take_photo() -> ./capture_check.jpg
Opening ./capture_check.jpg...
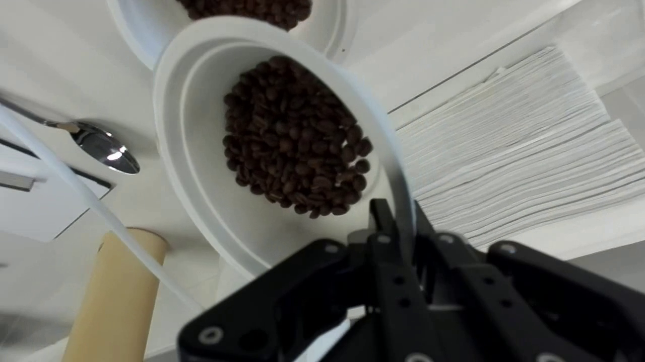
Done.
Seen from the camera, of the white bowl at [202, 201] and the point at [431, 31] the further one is the point at [431, 31].
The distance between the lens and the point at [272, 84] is 7.7 inches.
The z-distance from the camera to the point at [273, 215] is 9.4 inches.
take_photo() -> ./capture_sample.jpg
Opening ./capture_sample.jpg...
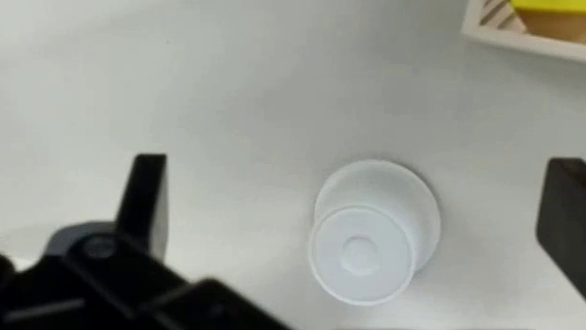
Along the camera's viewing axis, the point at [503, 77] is 10.6 inches out.
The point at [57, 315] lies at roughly 4.4 inches from the camera.
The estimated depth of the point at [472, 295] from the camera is 11.2 inches.
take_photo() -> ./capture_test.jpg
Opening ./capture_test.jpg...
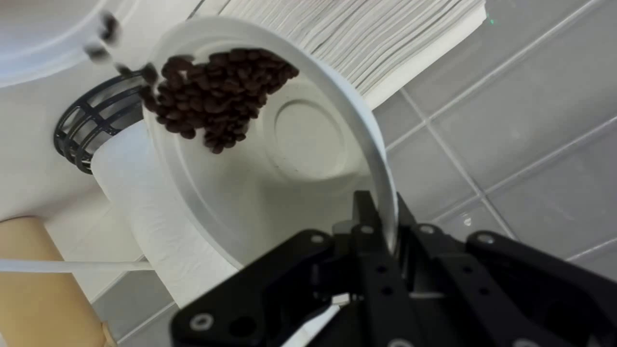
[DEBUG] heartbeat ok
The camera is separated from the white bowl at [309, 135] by 8.2 inches.
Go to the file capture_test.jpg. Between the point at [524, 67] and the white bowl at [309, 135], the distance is 10.5 inches.
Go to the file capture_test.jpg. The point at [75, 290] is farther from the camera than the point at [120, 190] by 4.7 inches.
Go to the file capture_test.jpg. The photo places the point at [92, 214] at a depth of 24.3 inches.
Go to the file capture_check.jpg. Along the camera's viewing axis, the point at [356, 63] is 13.1 inches out.
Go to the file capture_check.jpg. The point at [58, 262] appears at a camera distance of 24.8 inches.
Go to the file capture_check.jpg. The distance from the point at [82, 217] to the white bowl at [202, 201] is 15.5 inches.
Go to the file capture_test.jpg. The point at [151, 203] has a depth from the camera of 13.7 inches.
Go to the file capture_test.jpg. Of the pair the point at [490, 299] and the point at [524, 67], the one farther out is the point at [524, 67].
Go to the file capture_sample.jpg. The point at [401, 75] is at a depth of 11.0 inches.
